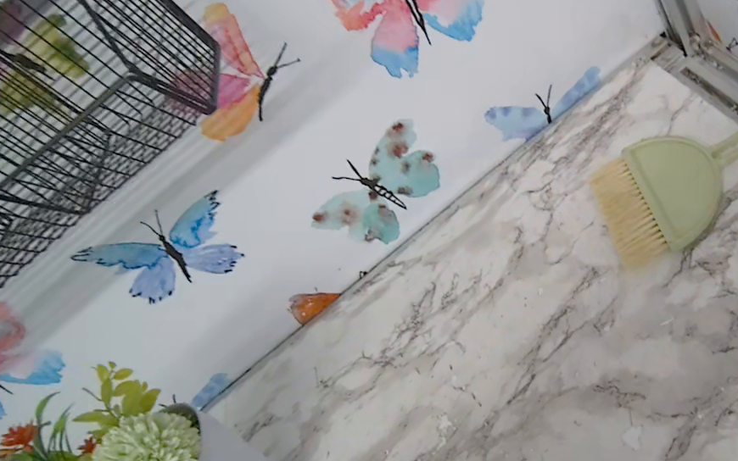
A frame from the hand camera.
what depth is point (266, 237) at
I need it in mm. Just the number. 655
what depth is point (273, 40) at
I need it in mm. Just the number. 540
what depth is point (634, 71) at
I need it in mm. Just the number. 543
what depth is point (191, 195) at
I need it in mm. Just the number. 621
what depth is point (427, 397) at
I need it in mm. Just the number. 512
